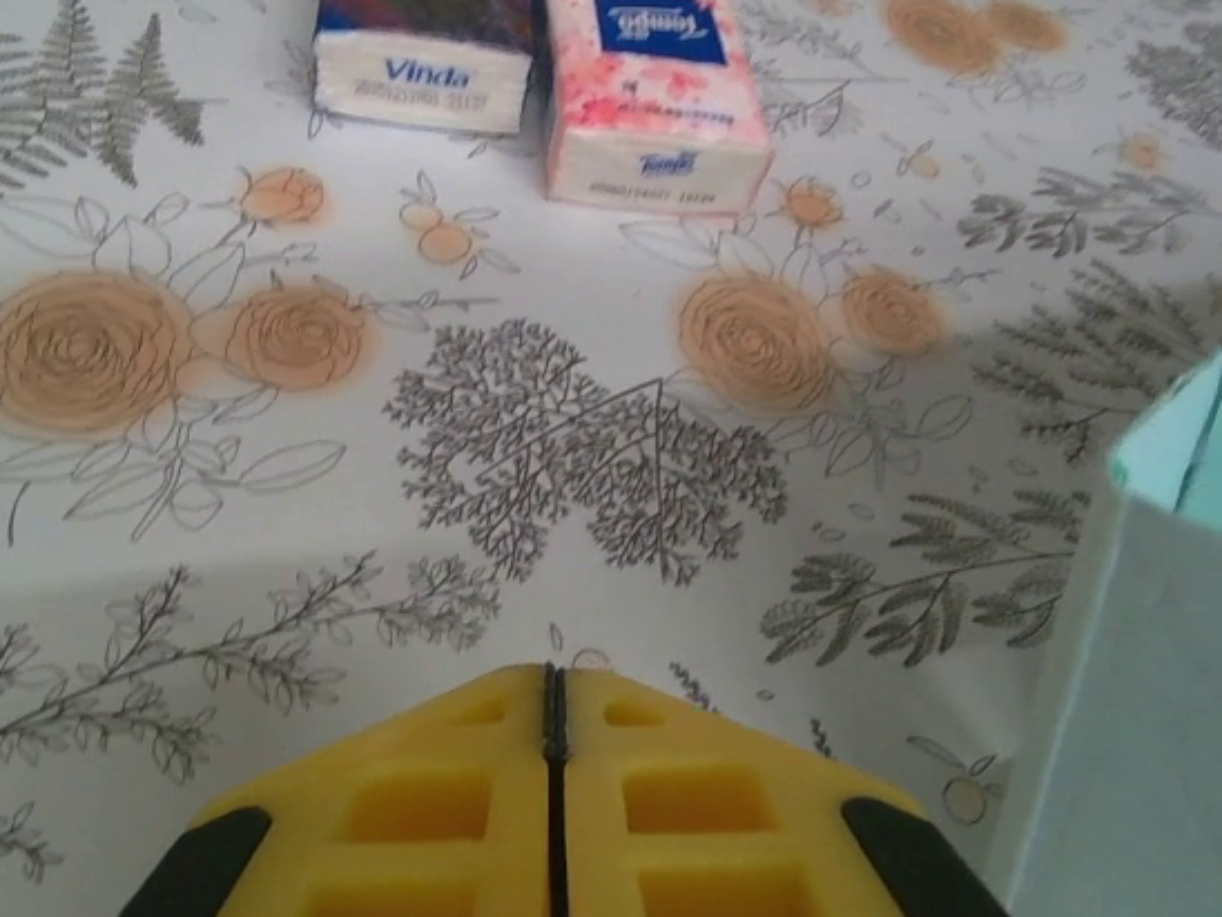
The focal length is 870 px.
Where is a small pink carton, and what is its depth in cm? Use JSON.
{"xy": [656, 128], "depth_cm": 20.0}
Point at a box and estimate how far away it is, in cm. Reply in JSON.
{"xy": [424, 43], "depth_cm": 20.2}
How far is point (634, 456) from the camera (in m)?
0.185
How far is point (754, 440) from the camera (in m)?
0.193
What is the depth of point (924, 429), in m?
0.205
